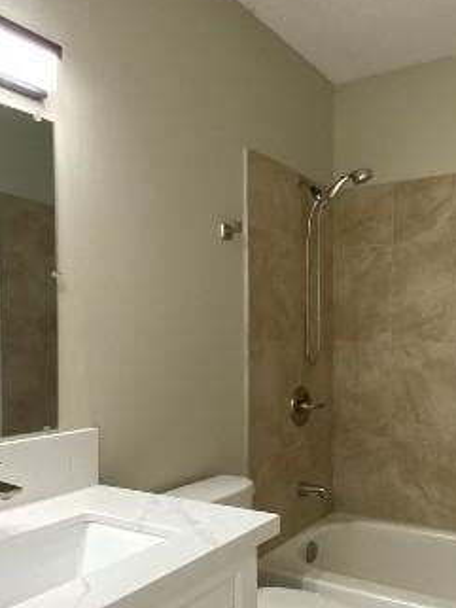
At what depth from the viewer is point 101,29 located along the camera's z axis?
1672mm

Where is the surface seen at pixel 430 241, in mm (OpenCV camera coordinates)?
(876, -255, 2477)

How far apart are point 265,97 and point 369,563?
6.46 ft

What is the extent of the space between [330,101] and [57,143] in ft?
5.34

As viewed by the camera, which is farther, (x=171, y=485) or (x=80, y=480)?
(x=171, y=485)

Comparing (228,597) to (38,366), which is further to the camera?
(38,366)

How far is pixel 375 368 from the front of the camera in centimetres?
259

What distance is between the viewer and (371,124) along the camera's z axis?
8.85 feet

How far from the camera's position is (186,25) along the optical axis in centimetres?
196

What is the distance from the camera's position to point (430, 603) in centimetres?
173

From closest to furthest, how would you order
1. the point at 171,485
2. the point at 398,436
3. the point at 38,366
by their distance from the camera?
the point at 38,366 < the point at 171,485 < the point at 398,436

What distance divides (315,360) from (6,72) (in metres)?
1.63

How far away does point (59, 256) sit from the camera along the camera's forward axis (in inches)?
59.8

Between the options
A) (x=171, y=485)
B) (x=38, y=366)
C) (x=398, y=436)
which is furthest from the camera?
(x=398, y=436)

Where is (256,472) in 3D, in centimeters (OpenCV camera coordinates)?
(11, 65, 215)

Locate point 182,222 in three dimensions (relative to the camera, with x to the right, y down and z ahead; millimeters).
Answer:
(-133, -243, 1887)

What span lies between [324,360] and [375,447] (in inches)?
18.1

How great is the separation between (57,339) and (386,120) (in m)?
1.86

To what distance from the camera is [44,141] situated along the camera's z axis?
1.51m

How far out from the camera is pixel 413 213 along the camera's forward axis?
8.32ft

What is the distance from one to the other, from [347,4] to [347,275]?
3.53 feet

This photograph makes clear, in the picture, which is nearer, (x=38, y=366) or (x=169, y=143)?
(x=38, y=366)

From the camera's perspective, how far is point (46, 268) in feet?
4.87
